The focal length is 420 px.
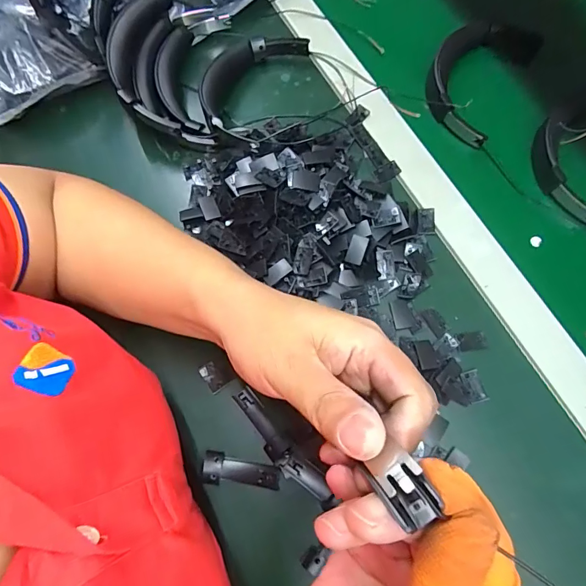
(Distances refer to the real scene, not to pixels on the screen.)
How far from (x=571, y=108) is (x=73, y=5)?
496 mm

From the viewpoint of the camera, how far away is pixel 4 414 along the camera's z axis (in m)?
0.18

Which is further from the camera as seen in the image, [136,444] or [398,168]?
[398,168]

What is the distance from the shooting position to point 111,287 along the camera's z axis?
276 millimetres

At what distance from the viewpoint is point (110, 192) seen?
0.30m

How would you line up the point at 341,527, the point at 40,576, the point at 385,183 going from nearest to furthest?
the point at 341,527 → the point at 40,576 → the point at 385,183

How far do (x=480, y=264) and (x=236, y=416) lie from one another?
0.26m

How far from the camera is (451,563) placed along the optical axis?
13.8 cm

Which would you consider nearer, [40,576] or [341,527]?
[341,527]

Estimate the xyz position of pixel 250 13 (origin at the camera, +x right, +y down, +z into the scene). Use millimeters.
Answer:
(-48, -314, 469)

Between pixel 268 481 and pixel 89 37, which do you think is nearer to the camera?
pixel 268 481

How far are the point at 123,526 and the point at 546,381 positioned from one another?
0.33 metres

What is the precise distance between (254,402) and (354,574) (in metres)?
0.17

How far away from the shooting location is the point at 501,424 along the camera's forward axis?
341mm

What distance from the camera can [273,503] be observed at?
1.091ft

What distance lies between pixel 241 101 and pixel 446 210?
0.787ft

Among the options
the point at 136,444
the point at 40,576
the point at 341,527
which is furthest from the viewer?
the point at 136,444

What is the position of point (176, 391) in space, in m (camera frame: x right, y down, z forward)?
(-0.097, 0.082, 0.346)

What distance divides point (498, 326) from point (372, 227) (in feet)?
0.45

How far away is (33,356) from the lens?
20.2 centimetres

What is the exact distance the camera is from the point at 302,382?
0.18m

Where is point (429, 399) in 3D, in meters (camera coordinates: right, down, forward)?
(0.057, 0.045, 0.174)

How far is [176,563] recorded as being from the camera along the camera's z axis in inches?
8.15
